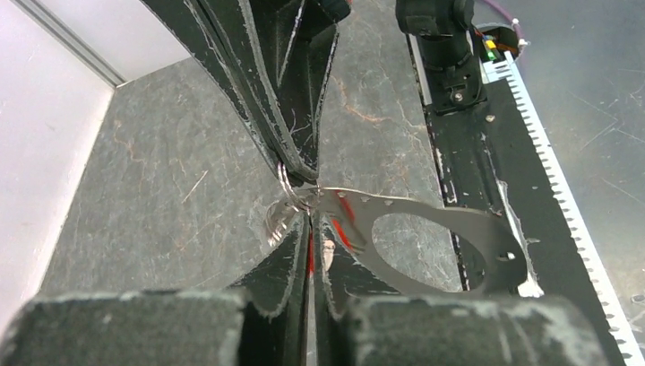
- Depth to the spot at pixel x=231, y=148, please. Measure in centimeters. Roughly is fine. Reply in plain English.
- The estimated depth of the spot at pixel x=231, y=148 from the camera is 66 centimeters.
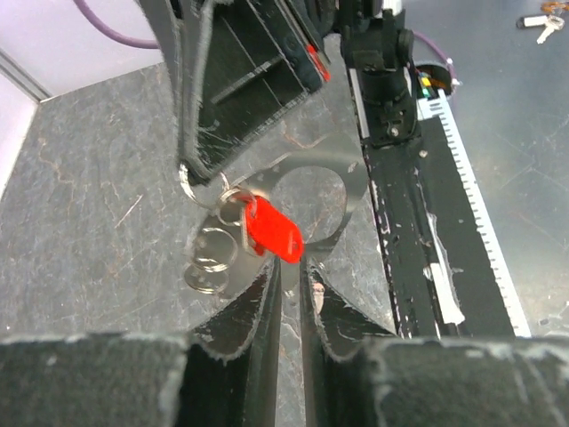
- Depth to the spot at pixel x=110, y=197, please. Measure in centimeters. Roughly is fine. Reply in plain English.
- The estimated depth of the spot at pixel x=110, y=197 from the camera is 67 centimeters.
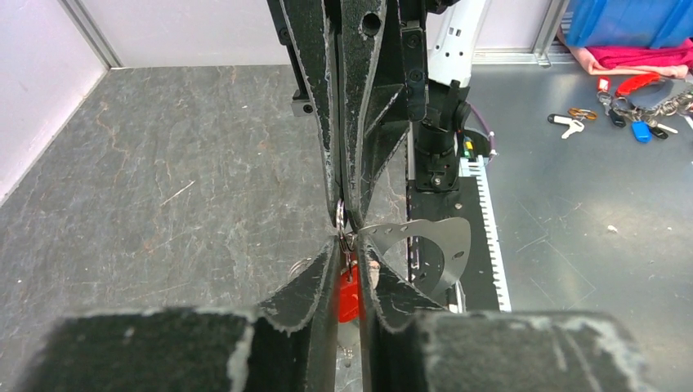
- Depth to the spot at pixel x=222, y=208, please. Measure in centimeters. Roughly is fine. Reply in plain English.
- The estimated depth of the spot at pixel x=222, y=208 from the camera is 58 centimeters.
